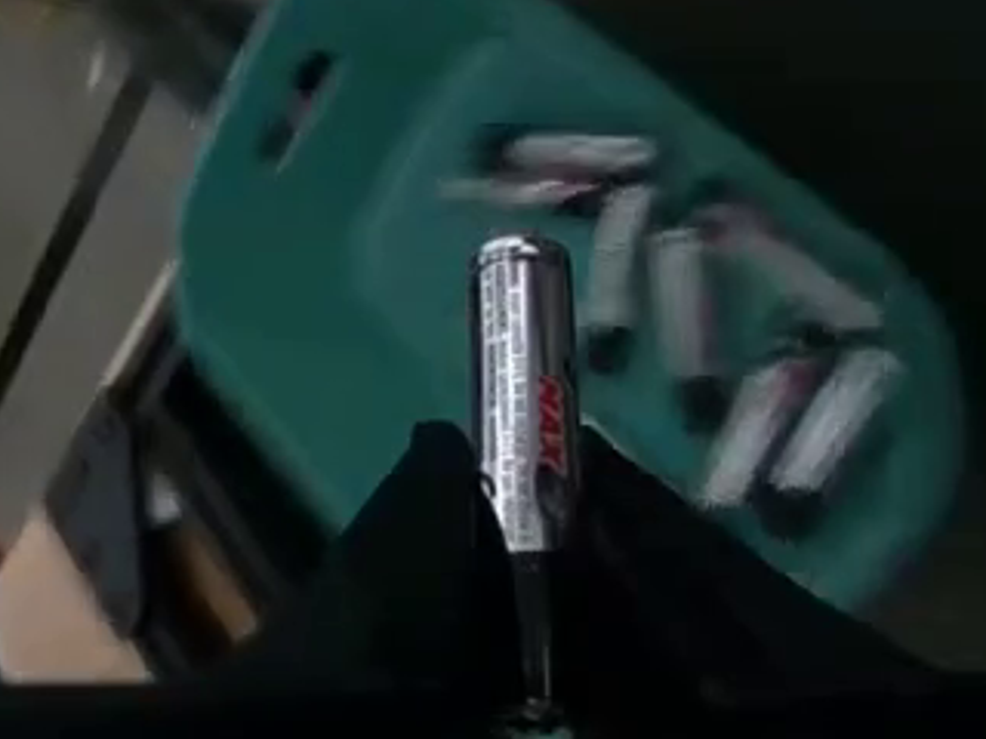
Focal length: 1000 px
[request] Next: overall length of the silvery battery near x=519, y=395. Give it in inches.
[reply] About 1.2 inches
[request] Which has the larger distance to the camera, the silvery battery near x=519, y=395 or the teal tray near x=328, y=263?
[reply] The teal tray
